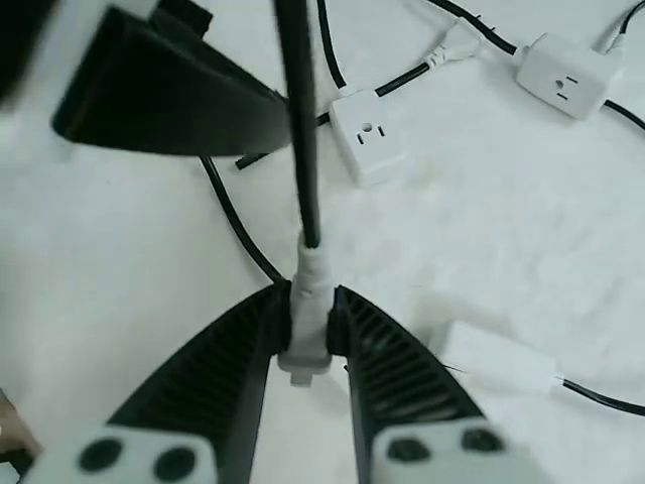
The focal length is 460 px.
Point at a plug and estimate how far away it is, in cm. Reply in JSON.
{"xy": [370, 140], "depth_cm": 24.5}
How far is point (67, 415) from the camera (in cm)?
21.4
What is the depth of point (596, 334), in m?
0.22
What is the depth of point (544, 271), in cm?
23.6
